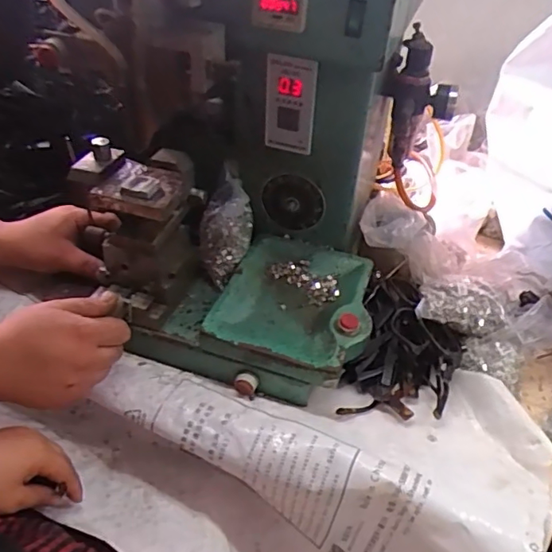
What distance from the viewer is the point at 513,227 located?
0.759 m

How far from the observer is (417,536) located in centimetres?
48.1

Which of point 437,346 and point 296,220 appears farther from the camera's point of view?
point 296,220

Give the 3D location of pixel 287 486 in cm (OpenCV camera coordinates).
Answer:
(1.1, 19.8, 50.4)

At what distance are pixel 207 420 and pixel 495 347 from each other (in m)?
0.310

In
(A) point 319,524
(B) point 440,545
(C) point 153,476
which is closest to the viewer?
(B) point 440,545

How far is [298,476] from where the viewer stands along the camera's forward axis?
19.60 inches

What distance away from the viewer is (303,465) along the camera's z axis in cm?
49.8

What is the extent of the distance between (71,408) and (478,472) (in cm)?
46.4

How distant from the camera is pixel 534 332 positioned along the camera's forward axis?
569 mm

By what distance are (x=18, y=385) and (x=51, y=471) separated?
82 mm

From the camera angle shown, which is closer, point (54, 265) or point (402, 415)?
point (402, 415)

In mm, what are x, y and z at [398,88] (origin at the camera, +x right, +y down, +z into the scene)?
(133, -204, 582)

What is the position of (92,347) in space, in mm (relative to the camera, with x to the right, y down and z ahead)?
(-171, 67, 499)

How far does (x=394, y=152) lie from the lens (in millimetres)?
593

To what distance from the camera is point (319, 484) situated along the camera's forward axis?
1.611 ft

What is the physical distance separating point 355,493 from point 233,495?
0.579 feet

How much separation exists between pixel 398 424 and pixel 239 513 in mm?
207

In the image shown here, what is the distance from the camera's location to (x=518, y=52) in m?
0.719

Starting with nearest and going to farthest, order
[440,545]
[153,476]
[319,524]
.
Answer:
[440,545] → [319,524] → [153,476]

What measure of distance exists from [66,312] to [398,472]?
34.0cm

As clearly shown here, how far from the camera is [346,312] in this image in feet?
1.860

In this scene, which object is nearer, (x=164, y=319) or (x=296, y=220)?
(x=164, y=319)
